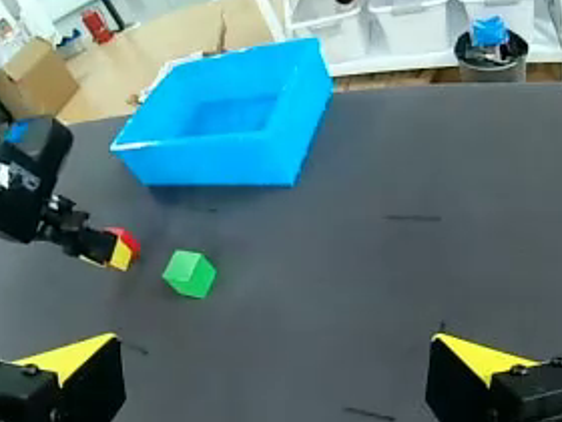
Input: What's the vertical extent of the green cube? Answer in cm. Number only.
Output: 2.8
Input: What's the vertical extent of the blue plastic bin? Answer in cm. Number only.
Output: 7.2
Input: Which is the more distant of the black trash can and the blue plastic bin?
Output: black trash can
